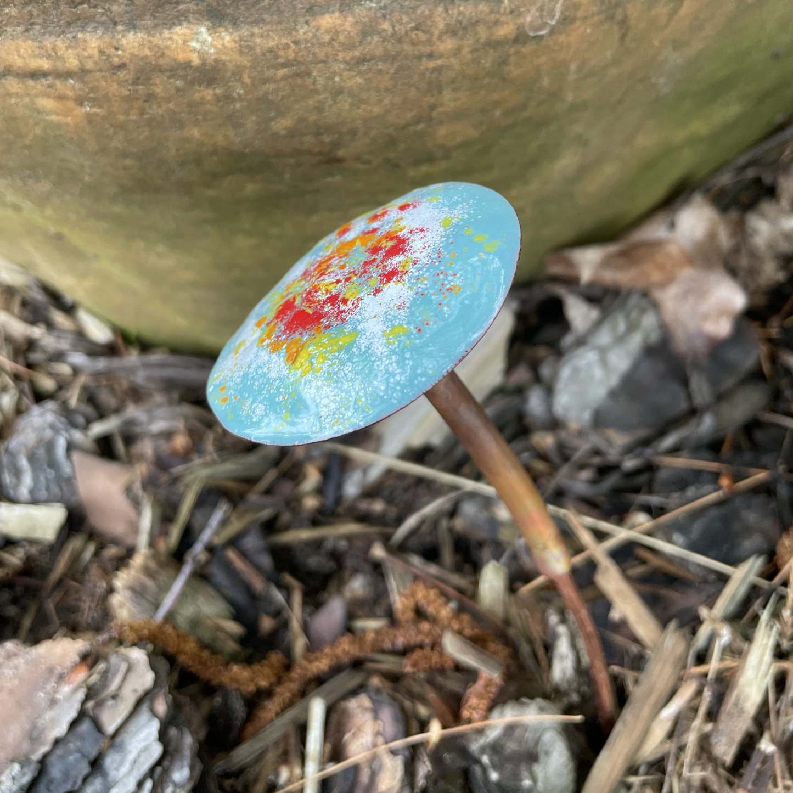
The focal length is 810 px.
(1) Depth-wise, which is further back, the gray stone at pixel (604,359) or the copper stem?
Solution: The gray stone is further away.
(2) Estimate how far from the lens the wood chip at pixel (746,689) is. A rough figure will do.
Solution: Somewhere near 15 cm.
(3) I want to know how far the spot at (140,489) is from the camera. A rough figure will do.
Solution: Maybe 19 cm.
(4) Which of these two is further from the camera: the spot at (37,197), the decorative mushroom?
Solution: The more distant is the spot at (37,197).
